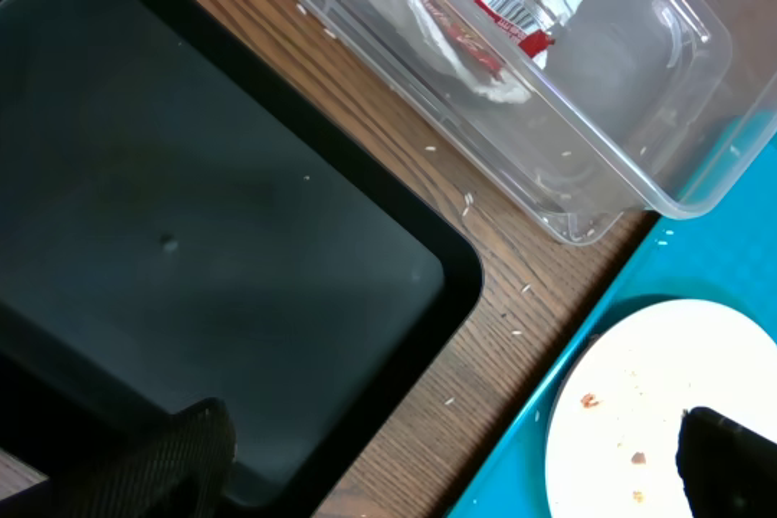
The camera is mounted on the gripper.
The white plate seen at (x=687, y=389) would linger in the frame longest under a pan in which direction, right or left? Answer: right
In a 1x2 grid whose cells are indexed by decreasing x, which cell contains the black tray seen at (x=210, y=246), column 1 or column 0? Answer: column 1
